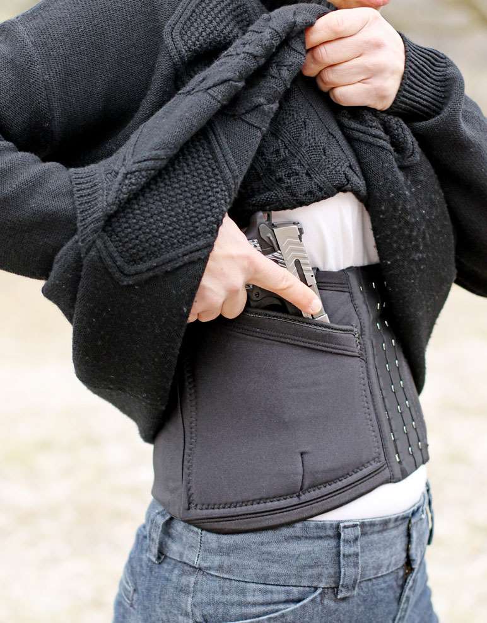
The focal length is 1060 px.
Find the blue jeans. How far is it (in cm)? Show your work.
Location: (280, 571)
Endpoints: (121, 578), (424, 565)
Size in the image = sqrt((424 - 121)^2 + (578 - 565)^2) = 303 px
True size: about 32.1 cm
Distance = focal length * true size / size in the image = 1060 * 32.1 / 303 = 112.3 cm
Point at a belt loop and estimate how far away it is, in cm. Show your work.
Location: (349, 559)
Endpoints: (347, 596), (351, 522)
Size in the image = sqrt((351 - 347)^2 + (596 - 522)^2) = 74 px
True size: about 7.8 cm
Distance = focal length * true size / size in the image = 1060 * 7.8 / 74 = 111.7 cm
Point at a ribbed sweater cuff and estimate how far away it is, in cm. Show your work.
Location: (88, 203)
Endpoints: (84, 256), (88, 166)
Size in the image = sqrt((88 - 84)^2 + (256 - 166)^2) = 90 px
True size: about 8.8 cm
Distance = focal length * true size / size in the image = 1060 * 8.8 / 90 = 103.6 cm
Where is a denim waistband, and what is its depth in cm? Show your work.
Location: (296, 548)
Endpoints: (147, 548), (425, 546)
Size in the image = sqrt((425 - 147)^2 + (548 - 546)^2) = 278 px
True size: about 29.2 cm
Distance = focal length * true size / size in the image = 1060 * 29.2 / 278 = 111.3 cm
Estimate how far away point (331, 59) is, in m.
1.114
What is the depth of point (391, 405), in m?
1.174
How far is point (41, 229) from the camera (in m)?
1.048
